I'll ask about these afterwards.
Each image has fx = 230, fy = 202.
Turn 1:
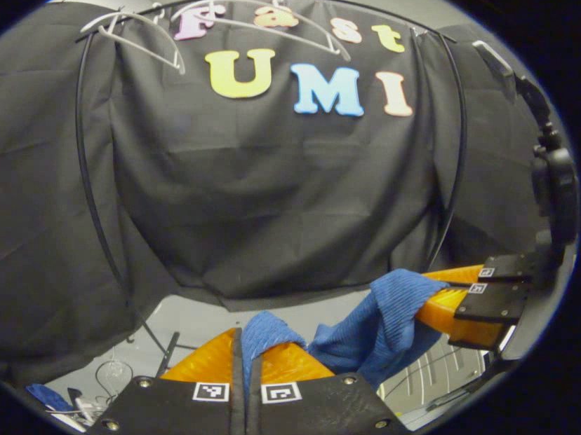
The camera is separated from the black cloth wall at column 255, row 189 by 36.6 inches.
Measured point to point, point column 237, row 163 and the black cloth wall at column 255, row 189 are 5.8 inches apart.
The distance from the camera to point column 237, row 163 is 35.1 inches.
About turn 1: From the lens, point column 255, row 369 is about 3.2 inches away.
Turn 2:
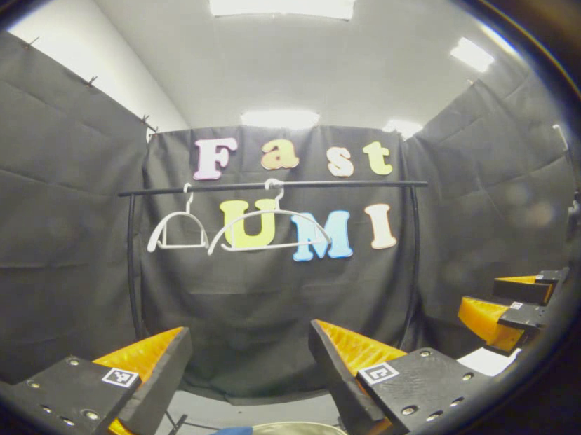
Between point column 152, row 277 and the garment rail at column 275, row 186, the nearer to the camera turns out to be the garment rail at column 275, row 186.
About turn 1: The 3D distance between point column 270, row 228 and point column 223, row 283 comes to 16.5 inches.
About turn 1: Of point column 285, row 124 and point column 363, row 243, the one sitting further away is point column 363, row 243.
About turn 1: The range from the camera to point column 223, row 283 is 41.8 inches.
